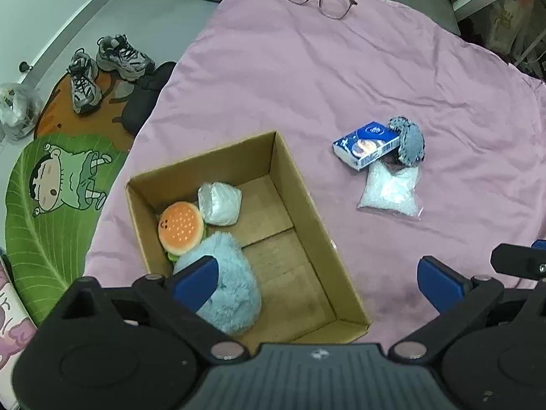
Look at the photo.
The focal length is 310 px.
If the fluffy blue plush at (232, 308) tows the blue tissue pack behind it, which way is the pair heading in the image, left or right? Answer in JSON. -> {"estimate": "left"}
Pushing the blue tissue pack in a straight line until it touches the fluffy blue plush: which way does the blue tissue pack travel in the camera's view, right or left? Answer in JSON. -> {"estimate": "left"}
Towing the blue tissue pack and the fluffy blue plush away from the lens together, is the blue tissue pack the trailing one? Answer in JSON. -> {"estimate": "no"}
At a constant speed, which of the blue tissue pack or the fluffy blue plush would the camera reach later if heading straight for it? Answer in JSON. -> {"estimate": "the blue tissue pack"}
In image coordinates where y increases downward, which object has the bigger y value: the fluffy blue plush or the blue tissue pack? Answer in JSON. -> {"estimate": "the fluffy blue plush"}
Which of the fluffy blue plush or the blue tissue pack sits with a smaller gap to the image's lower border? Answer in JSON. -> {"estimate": "the fluffy blue plush"}
